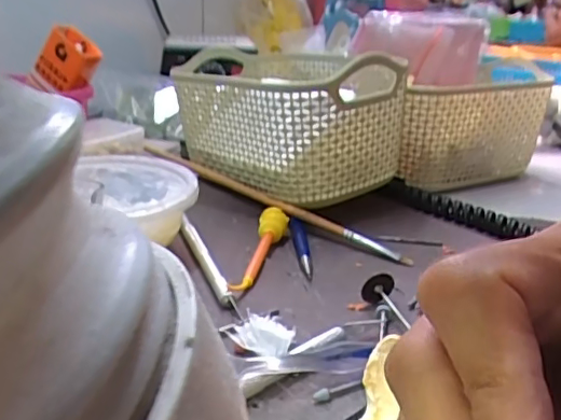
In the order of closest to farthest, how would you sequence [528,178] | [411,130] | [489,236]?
[489,236] → [411,130] → [528,178]

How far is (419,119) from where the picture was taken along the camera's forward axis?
1.400 ft

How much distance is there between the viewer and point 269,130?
369 mm

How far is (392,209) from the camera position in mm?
422

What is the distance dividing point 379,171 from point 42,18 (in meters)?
0.684

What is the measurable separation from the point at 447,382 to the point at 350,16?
1.694 feet

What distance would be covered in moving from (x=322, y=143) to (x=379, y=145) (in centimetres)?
4.9

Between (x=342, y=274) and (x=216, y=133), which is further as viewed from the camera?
(x=216, y=133)

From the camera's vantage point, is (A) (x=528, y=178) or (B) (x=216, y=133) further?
(A) (x=528, y=178)

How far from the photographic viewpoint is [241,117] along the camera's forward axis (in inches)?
15.35

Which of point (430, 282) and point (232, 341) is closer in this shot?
point (430, 282)

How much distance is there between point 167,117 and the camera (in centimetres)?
52.1

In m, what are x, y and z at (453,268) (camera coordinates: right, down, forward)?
(0.036, 0.012, 0.125)

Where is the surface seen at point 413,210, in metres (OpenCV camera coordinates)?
(0.095, 0.000, 0.426)

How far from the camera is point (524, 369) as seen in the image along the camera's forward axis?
0.114 m

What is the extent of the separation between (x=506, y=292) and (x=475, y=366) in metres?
0.016

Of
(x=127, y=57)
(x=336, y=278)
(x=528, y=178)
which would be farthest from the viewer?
(x=127, y=57)

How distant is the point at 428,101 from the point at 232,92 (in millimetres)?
139

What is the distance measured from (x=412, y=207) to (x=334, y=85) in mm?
119

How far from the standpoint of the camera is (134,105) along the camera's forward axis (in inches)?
20.21

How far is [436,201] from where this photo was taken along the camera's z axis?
41.0cm

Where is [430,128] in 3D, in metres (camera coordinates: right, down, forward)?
(0.108, -0.058, 0.428)

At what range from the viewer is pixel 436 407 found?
0.126 metres
